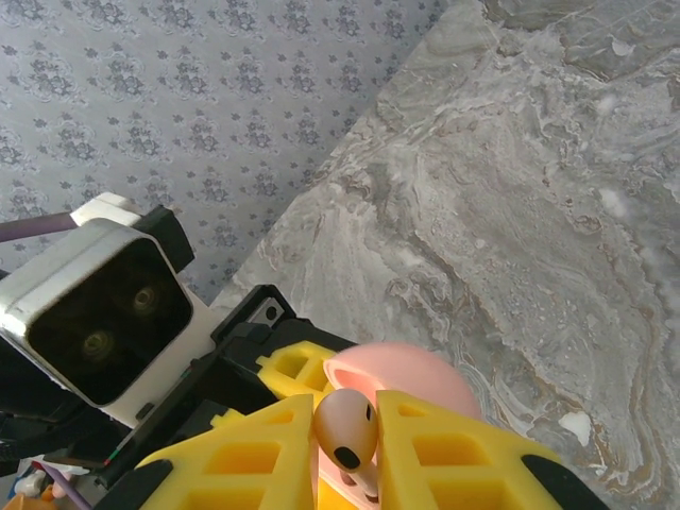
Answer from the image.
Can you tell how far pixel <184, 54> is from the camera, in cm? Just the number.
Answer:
58.3
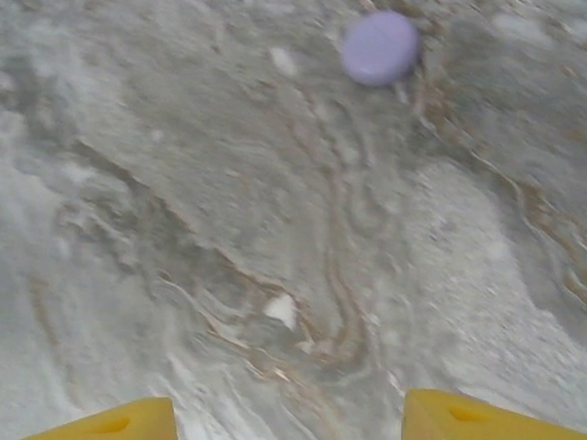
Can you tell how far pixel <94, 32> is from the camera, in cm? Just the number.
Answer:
47.9
